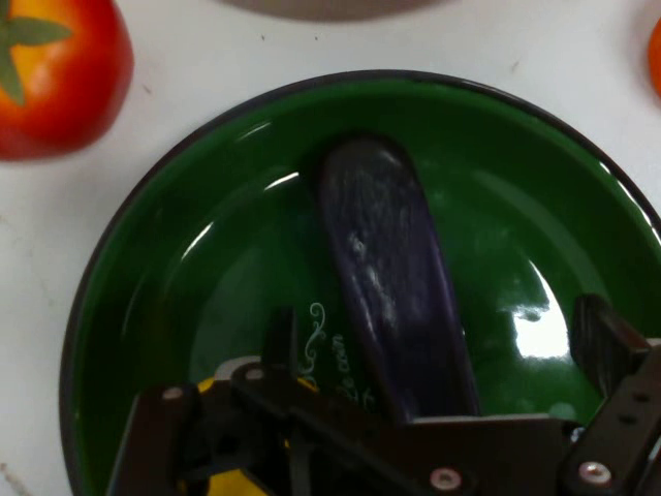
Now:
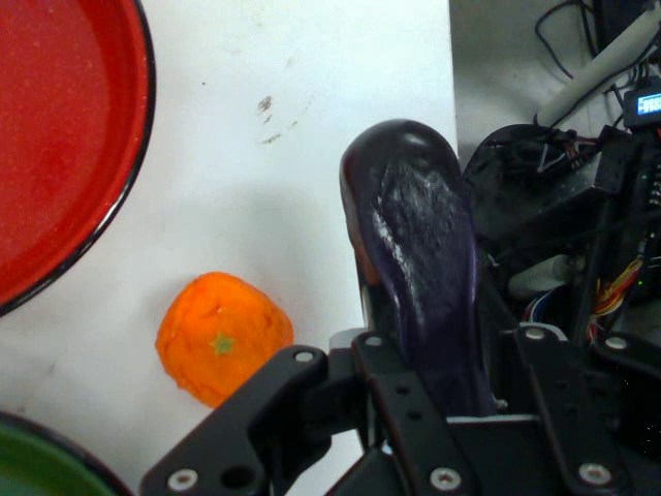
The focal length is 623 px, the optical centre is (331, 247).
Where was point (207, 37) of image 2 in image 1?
out of view
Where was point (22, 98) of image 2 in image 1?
out of view
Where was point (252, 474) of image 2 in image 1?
on the gripper
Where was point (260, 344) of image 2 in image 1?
out of view
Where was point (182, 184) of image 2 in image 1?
out of view
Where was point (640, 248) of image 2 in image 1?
out of view
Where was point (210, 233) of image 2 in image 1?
out of view
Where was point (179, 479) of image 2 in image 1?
on the gripper
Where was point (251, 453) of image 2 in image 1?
on the gripper
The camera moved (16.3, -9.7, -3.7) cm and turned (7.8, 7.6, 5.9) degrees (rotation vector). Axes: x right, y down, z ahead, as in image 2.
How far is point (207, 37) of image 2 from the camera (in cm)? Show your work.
Same point in image 1: out of view, so can't triangulate
Depth ~ 33.7 cm
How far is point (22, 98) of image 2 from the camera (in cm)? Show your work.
Same point in image 1: out of view, so can't triangulate
Depth ~ 31.5 cm
